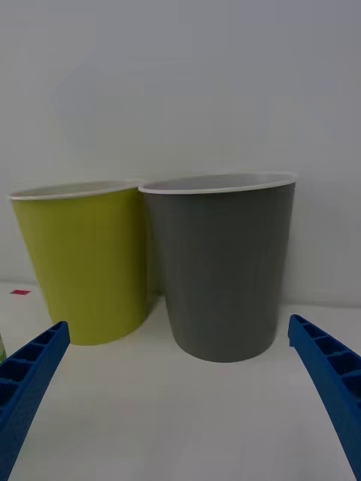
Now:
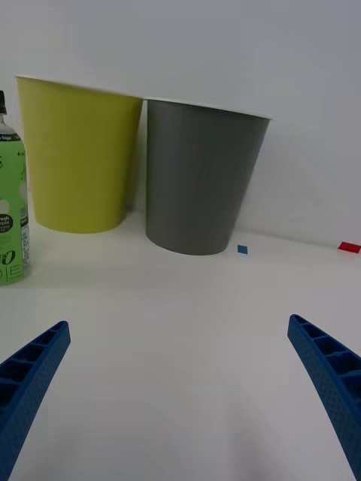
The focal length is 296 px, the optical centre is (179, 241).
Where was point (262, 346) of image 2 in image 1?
out of view
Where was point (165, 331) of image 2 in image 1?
out of view
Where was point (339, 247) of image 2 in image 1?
out of view
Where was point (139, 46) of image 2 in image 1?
[137, 130]
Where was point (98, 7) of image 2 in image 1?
[92, 104]
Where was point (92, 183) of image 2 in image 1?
[101, 290]
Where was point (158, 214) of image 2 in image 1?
[177, 315]
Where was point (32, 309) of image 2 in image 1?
out of view
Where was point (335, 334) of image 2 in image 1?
out of view
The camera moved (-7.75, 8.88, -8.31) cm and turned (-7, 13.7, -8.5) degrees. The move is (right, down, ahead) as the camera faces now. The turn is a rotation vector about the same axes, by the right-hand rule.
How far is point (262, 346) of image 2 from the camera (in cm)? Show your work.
In image 1: out of view, so can't triangulate
Depth by eye ≈ 31.8 cm
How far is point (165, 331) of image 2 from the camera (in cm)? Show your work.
In image 1: out of view, so can't triangulate
Depth by eye ≈ 31.4 cm
